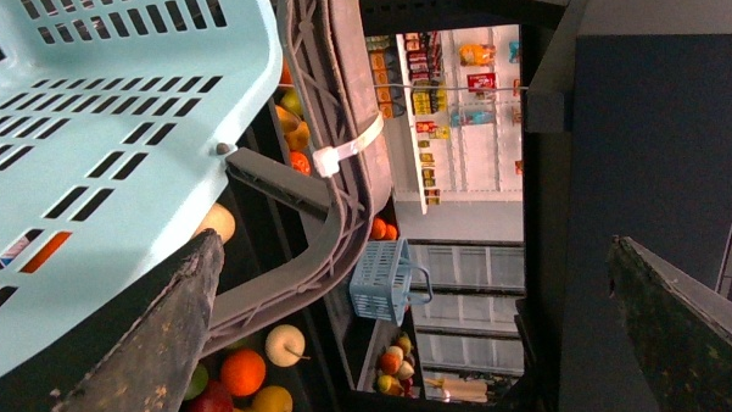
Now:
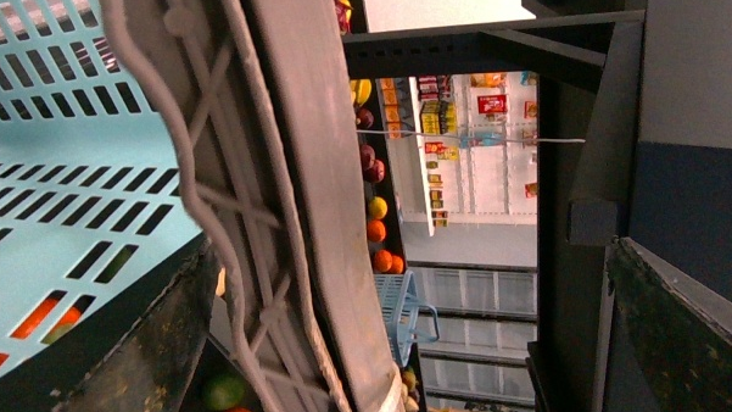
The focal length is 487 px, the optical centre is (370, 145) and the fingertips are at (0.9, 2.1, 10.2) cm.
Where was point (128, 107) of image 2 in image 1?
[157, 28]
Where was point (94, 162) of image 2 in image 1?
[129, 75]
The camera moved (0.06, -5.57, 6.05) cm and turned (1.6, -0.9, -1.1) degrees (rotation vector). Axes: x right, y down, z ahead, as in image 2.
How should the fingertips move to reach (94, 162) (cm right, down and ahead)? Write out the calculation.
Same point in image 1: (129, 75)
Lens distortion: small
With the camera's turn undone = (129, 75) rotated by (-1.6, 0.9, 1.1) degrees = (141, 85)
Parallax in y = 85 - 162 = -77 px
Pixels from centre = 85 - 145 = -60 px
Depth = (focal length * move down - pixels from centre * move ahead) / parallax = (487 * (-5.57) - (-60) * 6.05) / (-77) = (-2712.59 - (-363)) / (-77) = -2349.59 / (-77) = 30.5 cm
Right of the camera ≈ -17.5 cm
Down from the camera ≈ 1.1 cm
Offset = (right, down, depth) - fingertips = (-17.5, 1.1, 30.5) - (0.9, 2.1, 10.2) = (-18.4, -1.0, 20.3) cm
Would closing now pinch that exact spot? no
